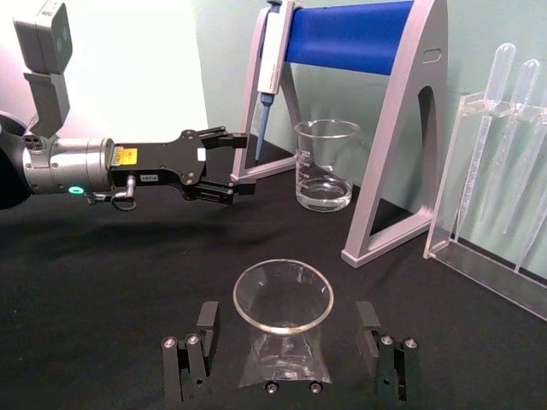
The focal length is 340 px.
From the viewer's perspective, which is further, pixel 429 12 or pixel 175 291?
pixel 175 291

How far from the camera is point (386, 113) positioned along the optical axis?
1.087ft

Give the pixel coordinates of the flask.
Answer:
(282, 312)

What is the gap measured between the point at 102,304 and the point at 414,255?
13.77 inches

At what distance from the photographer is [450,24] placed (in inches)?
14.50

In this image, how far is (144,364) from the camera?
0.28 meters

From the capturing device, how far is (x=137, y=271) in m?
0.39

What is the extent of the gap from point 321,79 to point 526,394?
1.605ft

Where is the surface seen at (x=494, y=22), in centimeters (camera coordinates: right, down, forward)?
(22.2, -18.2, 33.3)

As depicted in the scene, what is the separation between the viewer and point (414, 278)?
0.36 meters

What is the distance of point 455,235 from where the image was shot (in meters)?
0.39

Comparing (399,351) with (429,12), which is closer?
(399,351)

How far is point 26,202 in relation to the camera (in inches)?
21.61

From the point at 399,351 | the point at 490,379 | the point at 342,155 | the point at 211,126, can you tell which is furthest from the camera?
the point at 211,126

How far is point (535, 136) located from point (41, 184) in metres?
0.48

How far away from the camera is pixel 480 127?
12.61 inches

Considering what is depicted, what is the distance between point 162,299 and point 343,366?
190 millimetres

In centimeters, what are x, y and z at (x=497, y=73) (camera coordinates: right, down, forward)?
(19.8, -11.5, 29.2)
